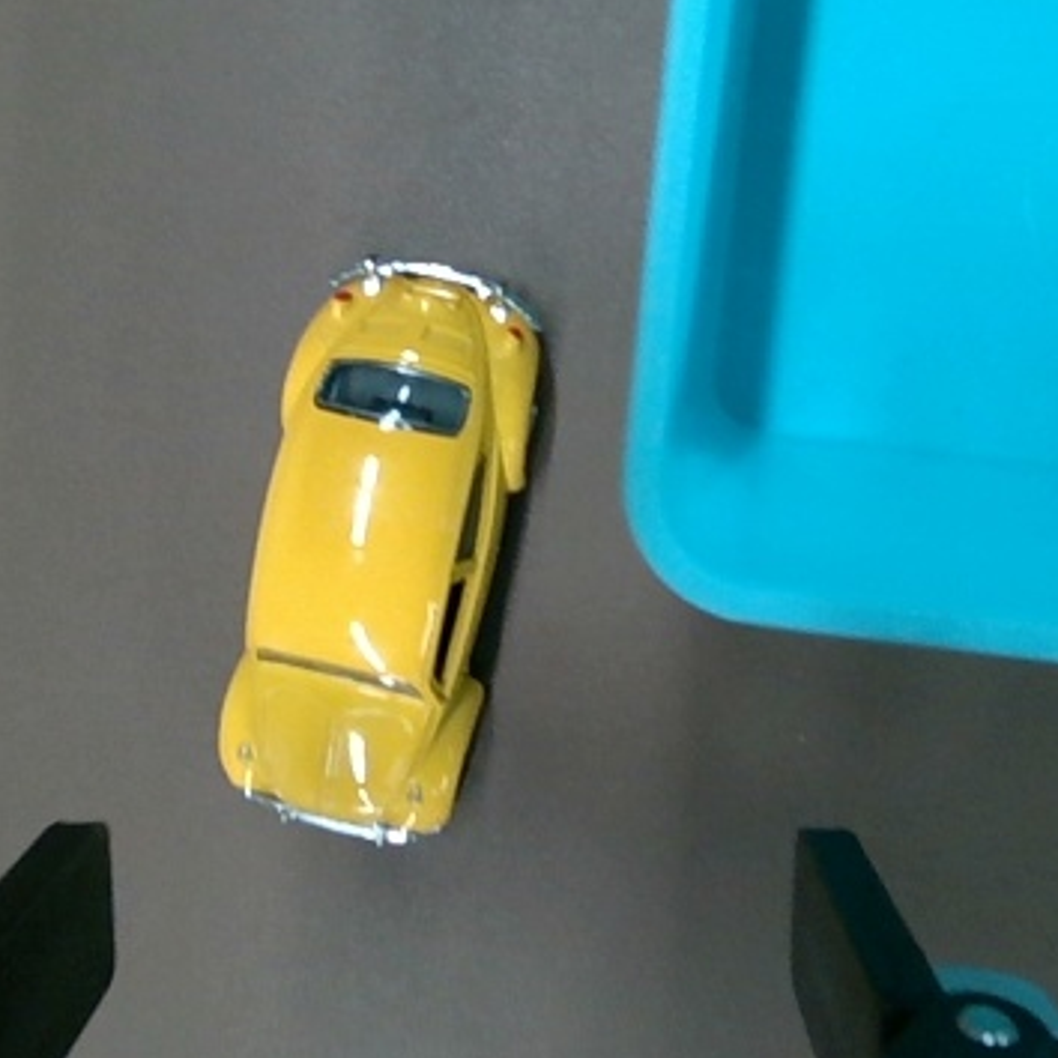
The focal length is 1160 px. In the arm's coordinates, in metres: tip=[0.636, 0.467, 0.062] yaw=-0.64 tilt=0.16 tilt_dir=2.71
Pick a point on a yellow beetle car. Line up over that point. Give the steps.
Yellow beetle car: pixel (351, 712)
Going straight down, the gripper lands at: (526, 698)
Gap right in the picture ≈ -0.027 m
Gap up in the picture ≈ 0.007 m
Picture right, in the arm's axes = (cos(yaw), sin(yaw)) = (cos(-0.64), sin(-0.64)) = (0.802, -0.597)
Picture up, in the arm's axes = (-sin(yaw), cos(yaw)) = (0.597, 0.802)
Move = gap right * picture right + gap up * picture up = -0.027 * (0.802, -0.597) + 0.007 * (0.597, 0.802) = (-0.017, 0.022) m
New position = tip + move = (0.636, 0.467) + (-0.017, 0.022) = (0.619, 0.489) m
Distance to move = sqrt((-0.017)^2 + 0.022^2) = 0.028 m
Already lined up (within 0.02 m)? 0.028 >= 0.02, so no
